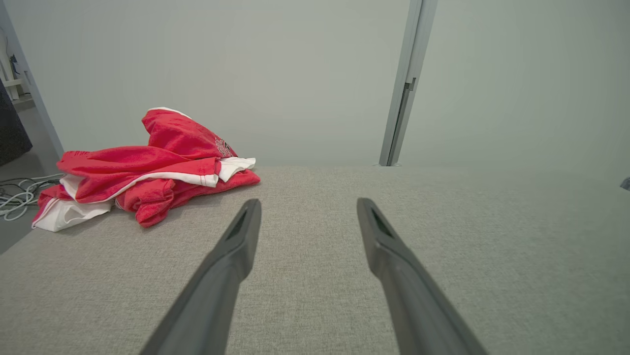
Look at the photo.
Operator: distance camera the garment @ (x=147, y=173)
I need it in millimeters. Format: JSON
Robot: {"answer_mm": 308}
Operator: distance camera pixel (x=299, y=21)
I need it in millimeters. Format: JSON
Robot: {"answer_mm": 577}
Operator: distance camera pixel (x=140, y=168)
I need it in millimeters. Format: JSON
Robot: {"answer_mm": 311}
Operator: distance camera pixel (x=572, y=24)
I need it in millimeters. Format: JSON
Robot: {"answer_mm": 606}
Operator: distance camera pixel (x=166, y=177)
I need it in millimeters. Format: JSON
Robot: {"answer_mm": 291}
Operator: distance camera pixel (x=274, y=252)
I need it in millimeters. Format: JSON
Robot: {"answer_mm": 254}
